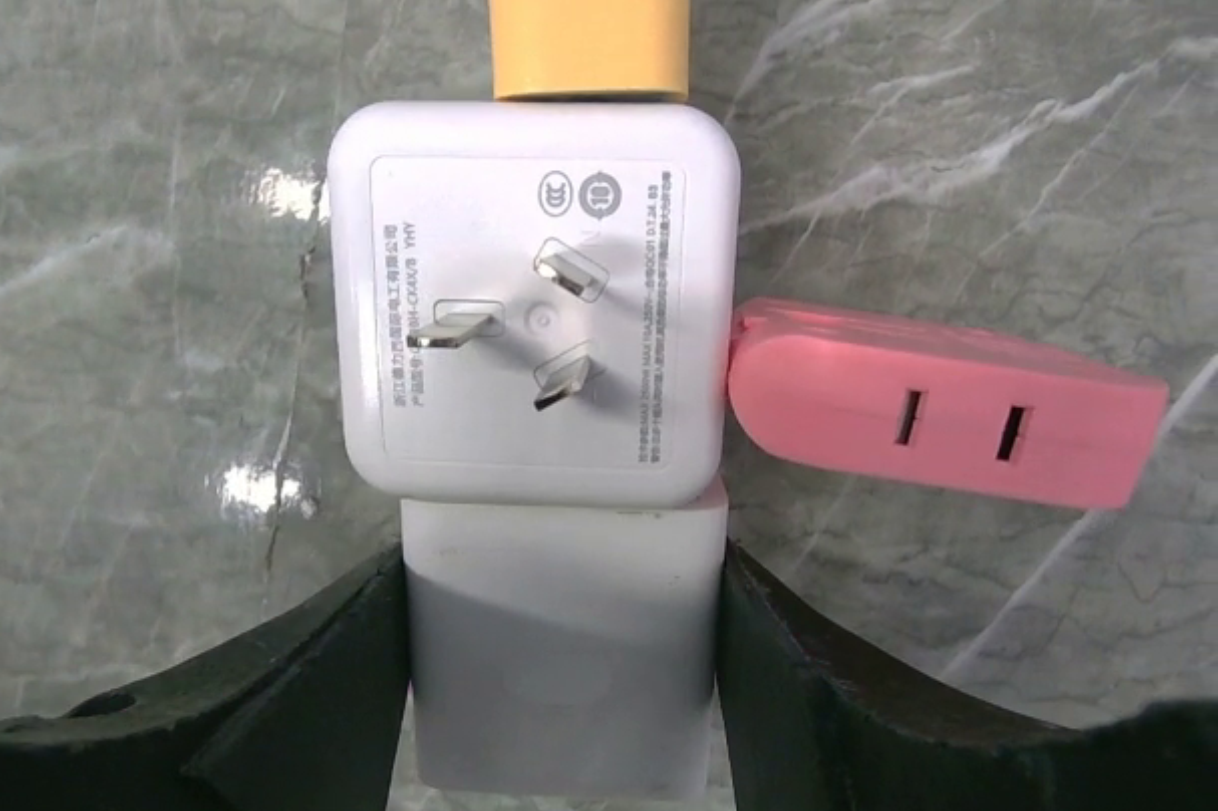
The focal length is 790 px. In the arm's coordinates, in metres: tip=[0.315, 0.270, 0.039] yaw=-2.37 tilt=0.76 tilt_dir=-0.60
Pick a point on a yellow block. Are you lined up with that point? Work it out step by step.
Yellow block: pixel (560, 41)
Spot straight below the gripper: (562, 565)
Offset right in the picture ≈ 0.009 m
Offset up in the picture ≈ 0.079 m
Picture right, in the arm's axes = (cos(yaw), sin(yaw)) = (cos(-2.37), sin(-2.37)) = (-0.717, -0.697)
Picture up, in the arm's axes = (-sin(yaw), cos(yaw)) = (0.697, -0.717)
Move = offset right · picture right + offset up · picture up = 0.009 · (-0.717, -0.697) + 0.079 · (0.697, -0.717) = (0.049, -0.063) m
Goal = tip + move = (0.315, 0.270) + (0.049, -0.063) = (0.364, 0.207) m
Length of the move = √(0.049² + (-0.063)²) = 0.080 m
Lined up (within 0.02 m)? 0.080 ≥ 0.02, so no
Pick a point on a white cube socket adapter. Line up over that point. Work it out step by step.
White cube socket adapter: pixel (532, 302)
Spot straight below the gripper: (562, 565)
Offset right in the picture ≈ 0.005 m (measured in the arm's xy plane; from this camera angle, the point appears left of the landing spot)
Offset up in the picture ≈ 0.047 m
Picture right, in the arm's axes = (cos(yaw), sin(yaw)) = (cos(-2.37), sin(-2.37)) = (-0.717, -0.697)
Picture up, in the arm's axes = (-sin(yaw), cos(yaw)) = (0.697, -0.717)
Move = offset right · picture right + offset up · picture up = 0.005 · (-0.717, -0.697) + 0.047 · (0.697, -0.717) = (0.029, -0.037) m
Goal = tip + move = (0.315, 0.270) + (0.029, -0.037) = (0.344, 0.233) m
Length of the move = √(0.029² + (-0.037)²) = 0.047 m
Lined up to begin with (within 0.02 m)? 0.047 ≥ 0.02, so no
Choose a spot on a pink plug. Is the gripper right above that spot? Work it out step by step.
Pink plug: pixel (970, 410)
Spot straight below the gripper: (562, 565)
Offset right in the picture ≈ 0.063 m
Offset up in the picture ≈ 0.032 m
Picture right, in the arm's axes = (cos(yaw), sin(yaw)) = (cos(-2.37), sin(-2.37)) = (-0.717, -0.697)
Picture up, in the arm's axes = (-sin(yaw), cos(yaw)) = (0.697, -0.717)
Move = offset right · picture right + offset up · picture up = 0.063 · (-0.717, -0.697) + 0.032 · (0.697, -0.717) = (-0.023, -0.067) m
Goal = tip + move = (0.315, 0.270) + (-0.023, -0.067) = (0.292, 0.203) m
Length of the move = √((-0.023)² + (-0.067)²) = 0.071 m
Lined up (within 0.02 m)? 0.071 ≥ 0.02, so no
